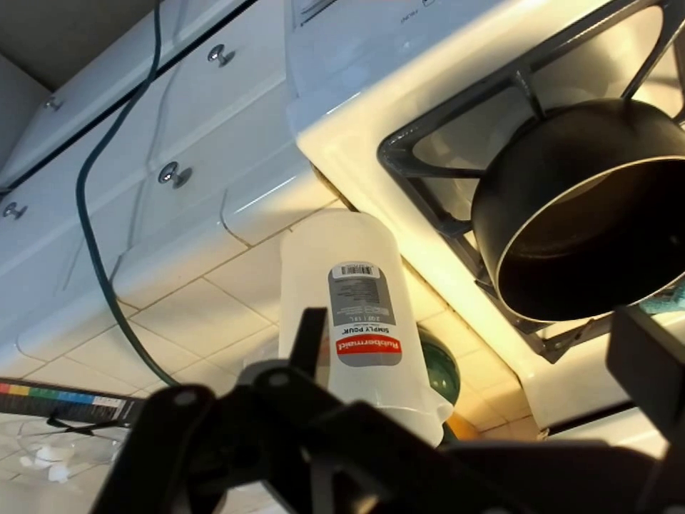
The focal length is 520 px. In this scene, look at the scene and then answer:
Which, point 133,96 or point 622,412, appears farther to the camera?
point 133,96

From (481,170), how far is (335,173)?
12.4cm

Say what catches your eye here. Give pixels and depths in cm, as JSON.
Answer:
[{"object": "pot", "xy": [549, 168], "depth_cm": 35.0}, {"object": "translucent pitcher", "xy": [359, 300], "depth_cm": 40.2}]

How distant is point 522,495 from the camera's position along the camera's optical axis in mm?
82

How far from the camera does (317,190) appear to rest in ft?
1.52

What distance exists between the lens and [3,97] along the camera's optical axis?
1.16 m

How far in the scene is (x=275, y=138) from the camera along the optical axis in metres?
0.52

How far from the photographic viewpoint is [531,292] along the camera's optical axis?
47.6 cm

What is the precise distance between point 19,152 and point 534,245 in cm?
104.2

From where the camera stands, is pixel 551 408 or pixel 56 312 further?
pixel 551 408

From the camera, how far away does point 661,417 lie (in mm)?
128

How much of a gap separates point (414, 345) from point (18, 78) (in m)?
1.22

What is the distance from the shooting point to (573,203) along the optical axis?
1.598 feet

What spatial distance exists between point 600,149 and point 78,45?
53.51 inches

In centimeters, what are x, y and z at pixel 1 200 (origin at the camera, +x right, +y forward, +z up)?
(-65.8, 106.0, 10.8)

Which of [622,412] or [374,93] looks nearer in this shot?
[374,93]

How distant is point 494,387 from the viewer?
0.77m

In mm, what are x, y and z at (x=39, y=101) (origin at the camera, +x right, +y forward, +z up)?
(-692, 1253, 358)
